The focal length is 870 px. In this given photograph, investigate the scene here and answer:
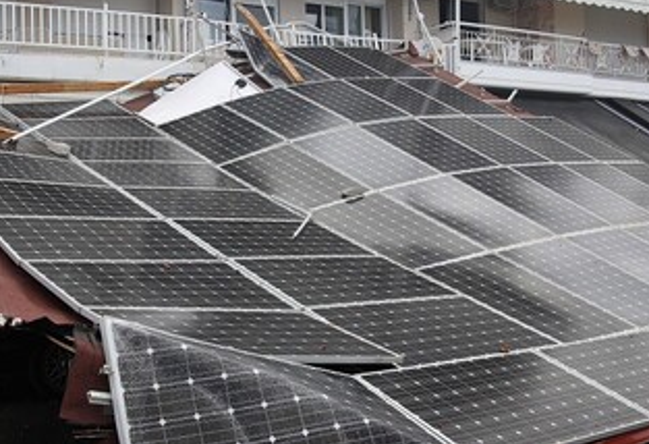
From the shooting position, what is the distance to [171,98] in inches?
380

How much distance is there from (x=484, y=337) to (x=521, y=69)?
13329 mm

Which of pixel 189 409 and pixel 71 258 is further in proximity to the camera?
pixel 71 258

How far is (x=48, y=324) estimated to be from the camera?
496cm

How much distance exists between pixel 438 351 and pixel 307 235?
179 cm

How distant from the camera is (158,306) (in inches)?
190

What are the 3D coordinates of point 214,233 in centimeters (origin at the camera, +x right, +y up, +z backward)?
(-80, -8, -625)

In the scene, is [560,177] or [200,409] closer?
[200,409]

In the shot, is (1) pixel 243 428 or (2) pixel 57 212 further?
(2) pixel 57 212

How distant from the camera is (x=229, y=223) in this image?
258 inches

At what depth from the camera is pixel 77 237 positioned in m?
5.54

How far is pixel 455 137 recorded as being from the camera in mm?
9084

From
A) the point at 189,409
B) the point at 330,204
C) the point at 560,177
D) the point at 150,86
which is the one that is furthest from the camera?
the point at 150,86

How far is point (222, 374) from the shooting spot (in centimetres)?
429

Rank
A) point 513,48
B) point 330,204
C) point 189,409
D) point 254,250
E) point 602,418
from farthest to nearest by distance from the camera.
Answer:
point 513,48 → point 330,204 → point 254,250 → point 602,418 → point 189,409

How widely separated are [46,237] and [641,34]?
2126 centimetres

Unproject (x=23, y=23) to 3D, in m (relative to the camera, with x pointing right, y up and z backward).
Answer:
(-4.53, 2.98, -12.90)

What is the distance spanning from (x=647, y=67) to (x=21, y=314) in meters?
20.5

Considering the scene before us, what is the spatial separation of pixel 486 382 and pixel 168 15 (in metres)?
10.8

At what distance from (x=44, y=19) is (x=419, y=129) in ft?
24.8

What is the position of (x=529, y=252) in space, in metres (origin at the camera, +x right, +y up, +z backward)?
(1.66, -0.25, -7.10)

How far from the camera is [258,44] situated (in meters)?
10.6

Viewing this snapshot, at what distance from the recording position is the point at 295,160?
790 cm
